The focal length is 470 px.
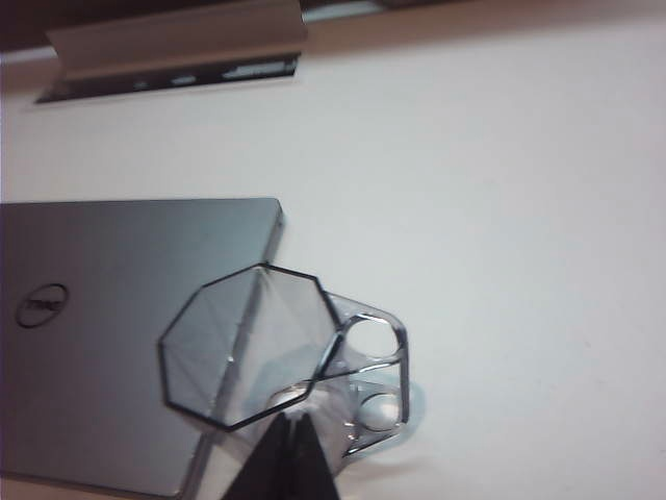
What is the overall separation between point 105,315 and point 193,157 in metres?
0.20

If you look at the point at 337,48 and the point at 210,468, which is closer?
the point at 210,468

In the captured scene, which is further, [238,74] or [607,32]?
[238,74]

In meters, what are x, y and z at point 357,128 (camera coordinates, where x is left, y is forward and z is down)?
(-0.018, 0.465, -0.118)

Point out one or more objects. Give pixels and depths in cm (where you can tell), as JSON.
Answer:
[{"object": "table", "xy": [500, 186], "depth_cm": 37.5}, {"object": "laptop", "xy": [113, 323], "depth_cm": 33.2}, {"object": "water cup", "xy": [251, 349]}]

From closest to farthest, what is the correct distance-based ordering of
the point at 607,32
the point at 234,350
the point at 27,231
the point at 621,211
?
the point at 234,350
the point at 621,211
the point at 27,231
the point at 607,32

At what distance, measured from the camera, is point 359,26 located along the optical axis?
0.61 metres

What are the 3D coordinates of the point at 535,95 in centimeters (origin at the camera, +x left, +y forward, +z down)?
(-18.4, 44.5, -14.3)

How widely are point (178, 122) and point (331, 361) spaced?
1.436 ft

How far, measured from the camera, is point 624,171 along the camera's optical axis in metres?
0.36

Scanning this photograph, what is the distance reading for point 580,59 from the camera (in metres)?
0.47

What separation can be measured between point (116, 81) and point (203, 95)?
0.533 ft

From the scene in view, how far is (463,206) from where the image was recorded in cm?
36.9

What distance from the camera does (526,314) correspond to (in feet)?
0.98

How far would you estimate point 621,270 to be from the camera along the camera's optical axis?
307mm

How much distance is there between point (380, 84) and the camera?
51.0 centimetres

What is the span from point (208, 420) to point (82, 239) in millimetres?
281

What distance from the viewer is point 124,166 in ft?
1.64
